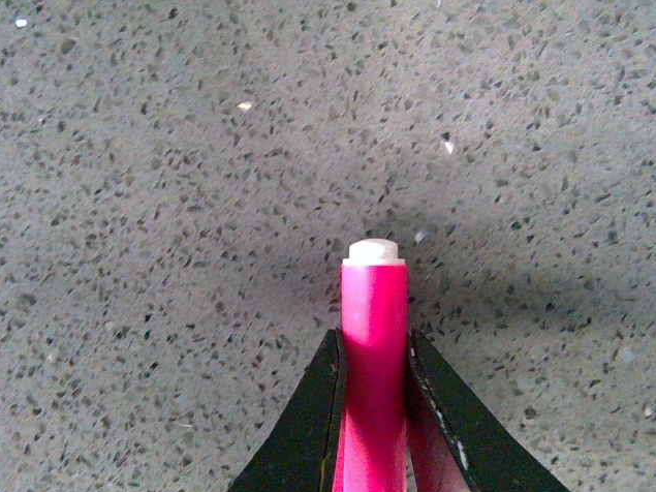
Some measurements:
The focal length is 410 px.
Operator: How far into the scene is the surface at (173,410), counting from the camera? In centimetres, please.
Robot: Around 10.6 cm.
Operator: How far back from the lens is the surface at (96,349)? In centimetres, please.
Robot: I'd say 10.7 cm.
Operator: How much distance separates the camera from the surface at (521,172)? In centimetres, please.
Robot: Its depth is about 10.3 cm.
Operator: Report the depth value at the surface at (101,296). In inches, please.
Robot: The camera is 4.2 in from the surface at (101,296).
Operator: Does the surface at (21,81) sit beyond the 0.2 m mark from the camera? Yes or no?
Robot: No
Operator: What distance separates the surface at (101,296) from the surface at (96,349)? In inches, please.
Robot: Close to 0.6 in.
